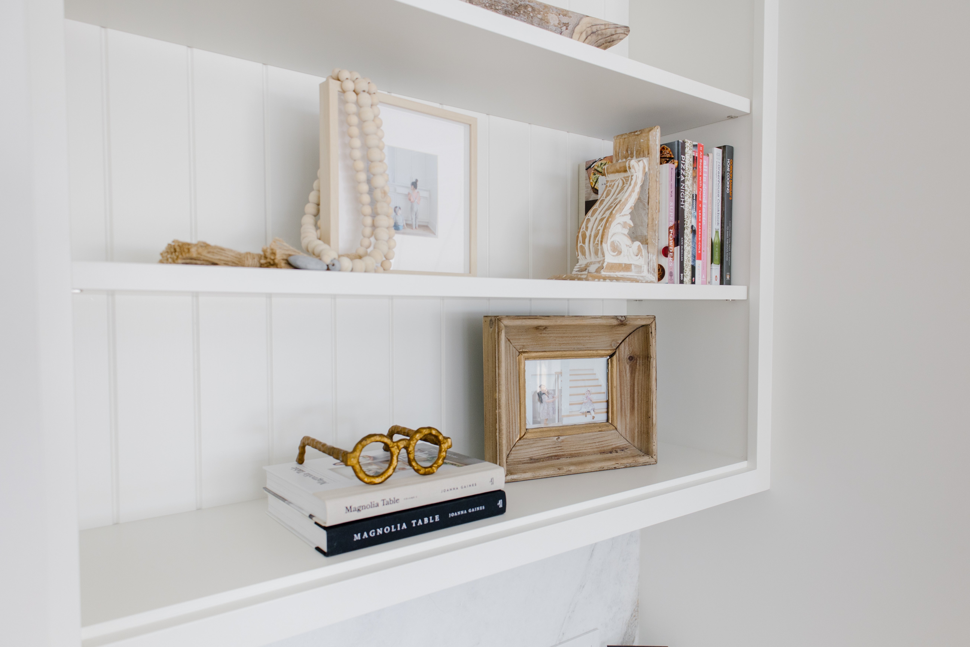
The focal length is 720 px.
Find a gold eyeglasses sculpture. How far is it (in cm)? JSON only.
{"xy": [390, 446], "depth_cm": 86.4}
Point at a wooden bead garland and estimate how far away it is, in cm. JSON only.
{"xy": [366, 191], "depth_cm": 87.5}
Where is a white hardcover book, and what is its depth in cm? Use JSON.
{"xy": [386, 497], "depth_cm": 82.2}
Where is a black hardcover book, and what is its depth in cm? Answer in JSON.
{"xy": [385, 521], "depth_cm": 81.6}
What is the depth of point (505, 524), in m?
0.899
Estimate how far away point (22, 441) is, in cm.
59.6
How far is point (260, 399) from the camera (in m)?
0.992
